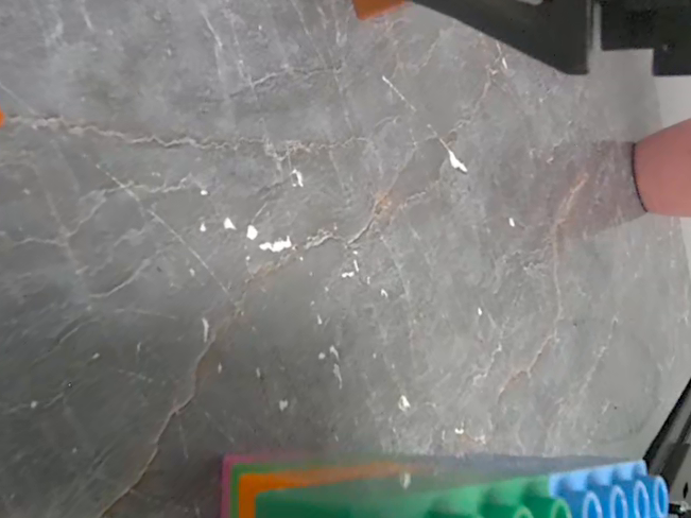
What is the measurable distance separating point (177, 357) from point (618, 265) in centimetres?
37.4

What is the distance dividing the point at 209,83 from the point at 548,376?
23.7 cm

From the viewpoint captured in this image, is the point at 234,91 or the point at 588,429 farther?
the point at 588,429

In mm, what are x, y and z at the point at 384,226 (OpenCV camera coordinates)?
(13, -12, 252)

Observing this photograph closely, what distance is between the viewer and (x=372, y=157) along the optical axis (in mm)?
248

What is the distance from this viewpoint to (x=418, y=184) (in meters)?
0.275

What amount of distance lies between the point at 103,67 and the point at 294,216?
2.86 inches

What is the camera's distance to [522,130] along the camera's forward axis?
1.206 ft

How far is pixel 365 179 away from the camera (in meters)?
0.244

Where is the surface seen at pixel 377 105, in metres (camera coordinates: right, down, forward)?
(0.011, -0.053, 0.255)

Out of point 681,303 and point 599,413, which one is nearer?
point 599,413

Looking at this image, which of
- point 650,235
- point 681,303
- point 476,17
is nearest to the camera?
point 476,17

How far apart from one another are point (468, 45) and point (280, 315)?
180 mm

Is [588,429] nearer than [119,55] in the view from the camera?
No

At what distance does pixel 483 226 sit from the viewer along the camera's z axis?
31.7cm

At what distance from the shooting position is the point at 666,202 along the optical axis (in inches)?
21.01

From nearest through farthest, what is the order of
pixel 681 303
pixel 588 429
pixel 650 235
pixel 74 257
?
pixel 74 257, pixel 588 429, pixel 650 235, pixel 681 303

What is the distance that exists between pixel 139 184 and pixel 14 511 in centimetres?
7.0

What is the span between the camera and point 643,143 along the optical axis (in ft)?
1.771

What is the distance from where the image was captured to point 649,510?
18.8 cm

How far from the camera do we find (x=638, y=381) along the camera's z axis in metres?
0.475

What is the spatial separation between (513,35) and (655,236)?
0.398 m

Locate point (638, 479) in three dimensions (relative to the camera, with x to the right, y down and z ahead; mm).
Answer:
(72, 50, 189)
